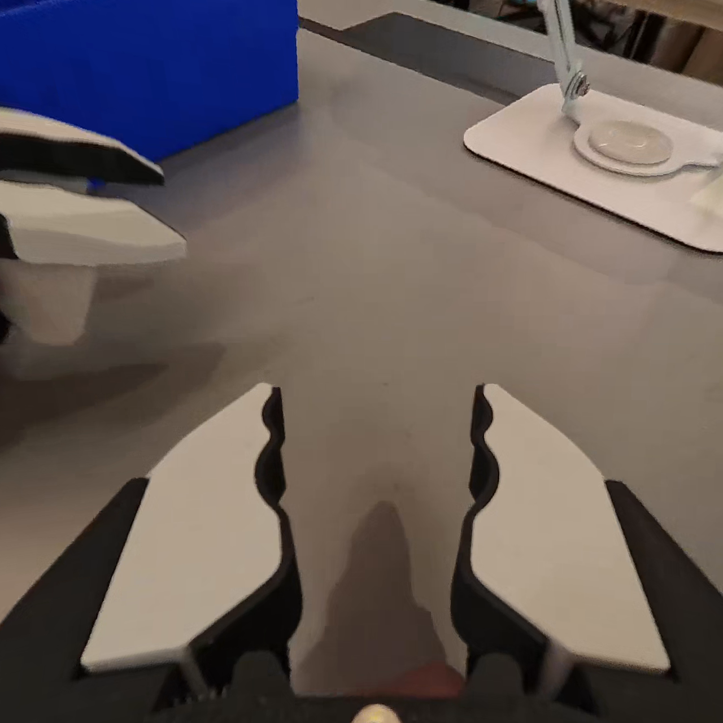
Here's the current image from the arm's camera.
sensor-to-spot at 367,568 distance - 7 in
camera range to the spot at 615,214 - 13 in
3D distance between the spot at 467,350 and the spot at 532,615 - 8 in
